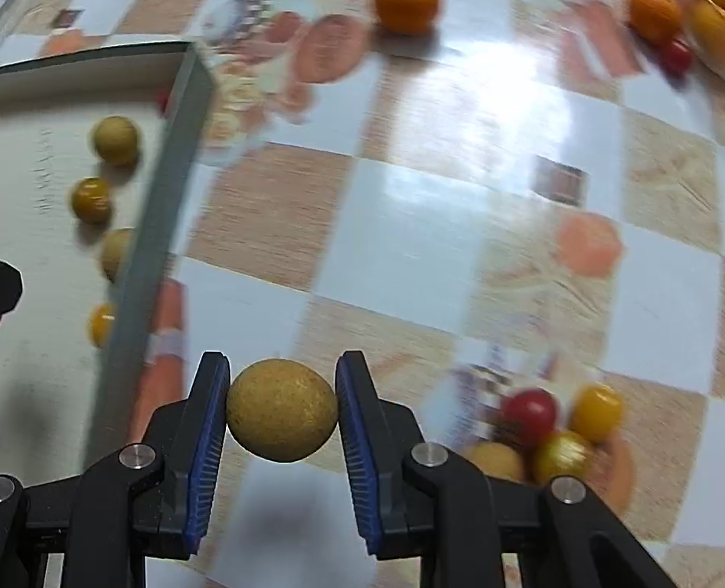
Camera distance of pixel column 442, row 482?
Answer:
7.6 centimetres
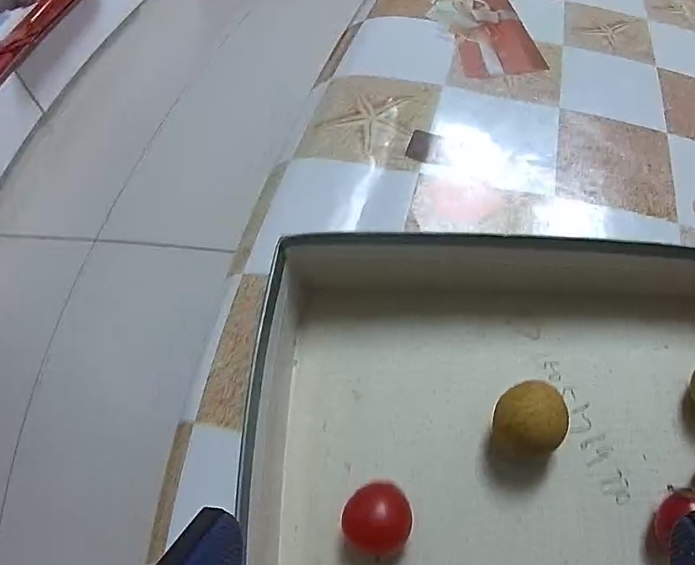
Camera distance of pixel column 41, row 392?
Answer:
90.1 centimetres
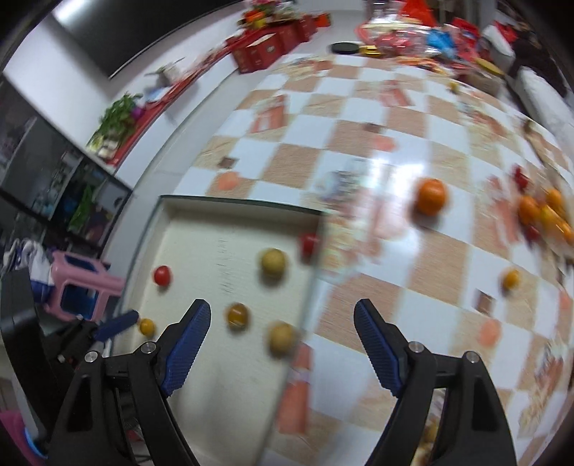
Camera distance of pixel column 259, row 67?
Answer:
148.3 centimetres
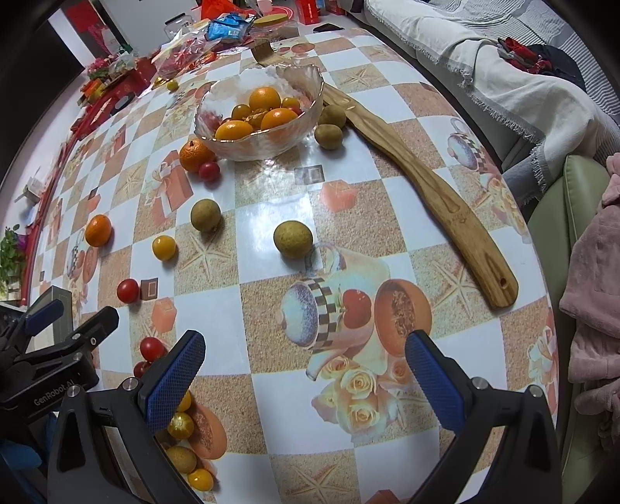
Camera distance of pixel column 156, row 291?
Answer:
18.4 centimetres
